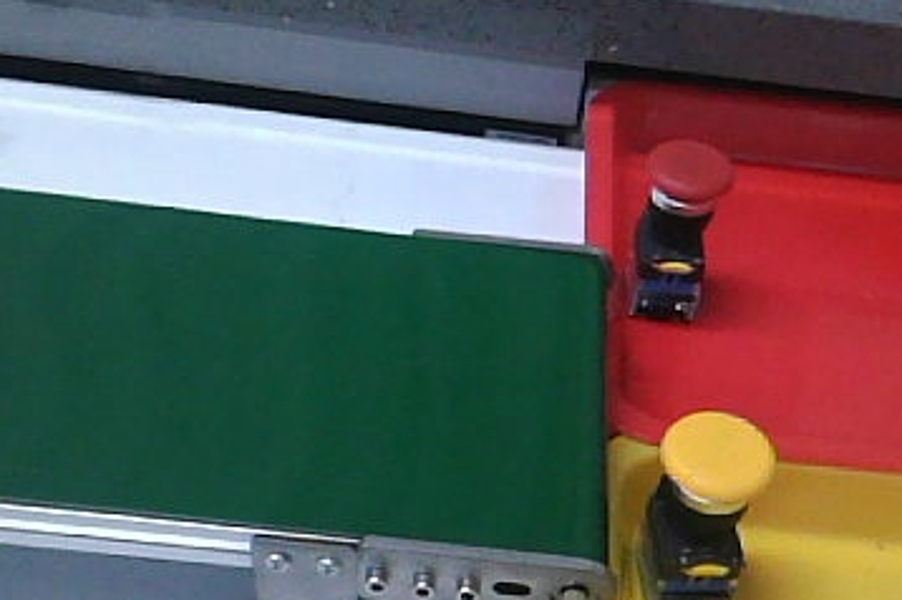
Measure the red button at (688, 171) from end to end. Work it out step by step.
Real size ≈ 3.4 cm
Opposite edges: (651, 171), (731, 171)
Size in pixels = 731 - 651 = 80 px
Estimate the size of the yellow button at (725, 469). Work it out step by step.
Real size ≈ 3.6 cm
Opposite edges: (677, 421), (752, 495)
Size in pixels = √((752 - 677)² + (495 - 421)²) = 105 px
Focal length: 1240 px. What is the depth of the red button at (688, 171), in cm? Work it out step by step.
Depth = focal length × real size / size in pixels = 1240 × 3.4 / 80 = 52.7 cm
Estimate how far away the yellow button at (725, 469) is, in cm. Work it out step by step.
Depth = focal length × real size / size in pixels = 1240 × 3.6 / 105 = 42.5 cm
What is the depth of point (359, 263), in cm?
46.8
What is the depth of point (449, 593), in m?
0.392
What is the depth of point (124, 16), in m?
0.624
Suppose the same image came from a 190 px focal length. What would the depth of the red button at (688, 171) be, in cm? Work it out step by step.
Depth = focal length × real size / size in pixels = 190 × 3.4 / 80 = 8.1 cm
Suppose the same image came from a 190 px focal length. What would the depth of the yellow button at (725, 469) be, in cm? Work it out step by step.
Depth = focal length × real size / size in pixels = 190 × 3.6 / 105 = 6.5 cm
